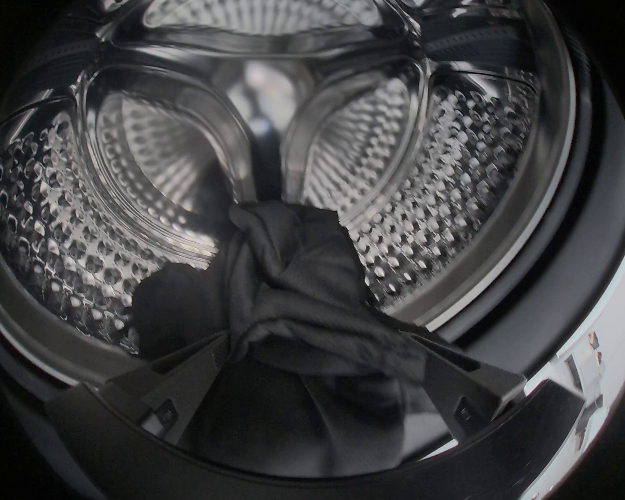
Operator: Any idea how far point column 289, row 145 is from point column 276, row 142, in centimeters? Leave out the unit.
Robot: 1.5
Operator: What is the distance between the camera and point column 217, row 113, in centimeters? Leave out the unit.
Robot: 13.4
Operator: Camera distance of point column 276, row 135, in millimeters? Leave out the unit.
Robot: 165
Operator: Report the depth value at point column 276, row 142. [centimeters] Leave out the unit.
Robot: 16.9
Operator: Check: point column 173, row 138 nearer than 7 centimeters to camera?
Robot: No
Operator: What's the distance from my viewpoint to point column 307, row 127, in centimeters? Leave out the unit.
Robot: 17.0
